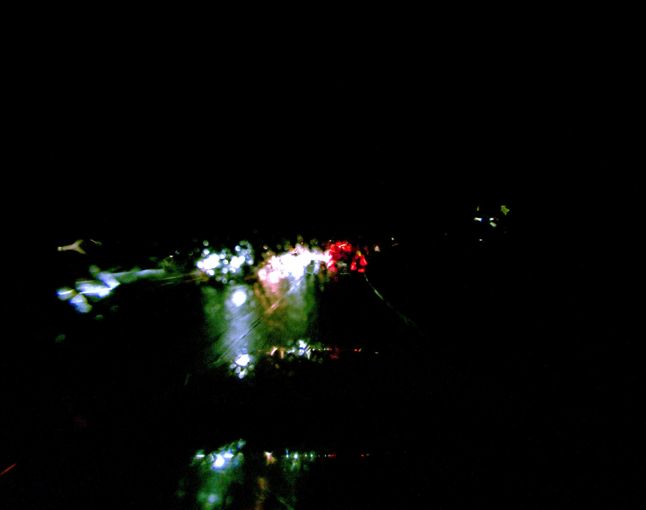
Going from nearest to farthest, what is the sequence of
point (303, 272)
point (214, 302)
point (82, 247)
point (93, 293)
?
point (93, 293)
point (214, 302)
point (303, 272)
point (82, 247)

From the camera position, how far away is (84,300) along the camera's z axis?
207 inches

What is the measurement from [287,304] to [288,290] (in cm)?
285

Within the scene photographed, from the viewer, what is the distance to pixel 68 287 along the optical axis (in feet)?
16.5

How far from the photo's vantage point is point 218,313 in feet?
20.5

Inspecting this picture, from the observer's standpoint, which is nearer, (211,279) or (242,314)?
(242,314)

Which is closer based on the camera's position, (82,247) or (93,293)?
(93,293)

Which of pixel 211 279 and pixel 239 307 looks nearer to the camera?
pixel 239 307

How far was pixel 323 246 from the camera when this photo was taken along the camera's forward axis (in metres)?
14.0

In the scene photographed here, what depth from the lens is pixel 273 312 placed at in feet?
22.2

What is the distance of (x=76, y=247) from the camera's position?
50.3 meters

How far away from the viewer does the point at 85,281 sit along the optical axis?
5375 mm

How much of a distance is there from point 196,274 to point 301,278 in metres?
6.33

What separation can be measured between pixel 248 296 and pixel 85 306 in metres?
4.36

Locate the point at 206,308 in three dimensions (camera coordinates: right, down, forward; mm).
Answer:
(-3344, 1508, 6689)

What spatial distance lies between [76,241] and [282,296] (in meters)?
65.6

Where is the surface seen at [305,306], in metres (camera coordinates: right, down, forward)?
(-0.66, 1.57, 7.26)

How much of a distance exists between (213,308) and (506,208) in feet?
42.1

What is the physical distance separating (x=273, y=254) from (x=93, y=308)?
19513mm

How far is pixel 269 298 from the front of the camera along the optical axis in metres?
8.42

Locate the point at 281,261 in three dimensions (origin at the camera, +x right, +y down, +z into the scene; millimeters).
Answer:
(-4765, 797, 25110)

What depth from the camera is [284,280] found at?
14295mm

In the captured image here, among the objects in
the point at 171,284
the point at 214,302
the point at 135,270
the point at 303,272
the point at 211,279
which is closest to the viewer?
the point at 214,302
